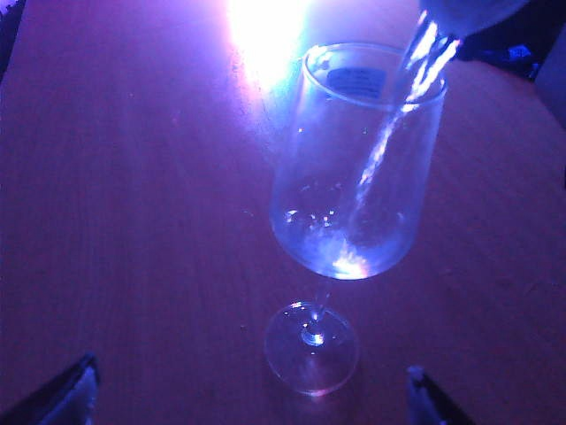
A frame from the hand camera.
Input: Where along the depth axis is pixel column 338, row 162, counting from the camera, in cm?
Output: 16.7 cm
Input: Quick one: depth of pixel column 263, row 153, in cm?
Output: 49.3 cm
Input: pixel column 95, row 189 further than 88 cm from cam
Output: nope
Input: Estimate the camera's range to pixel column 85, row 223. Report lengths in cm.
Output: 39.2 cm
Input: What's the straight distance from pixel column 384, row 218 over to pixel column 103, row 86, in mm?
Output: 536 mm
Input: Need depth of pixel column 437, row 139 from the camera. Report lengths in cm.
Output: 54.2 cm
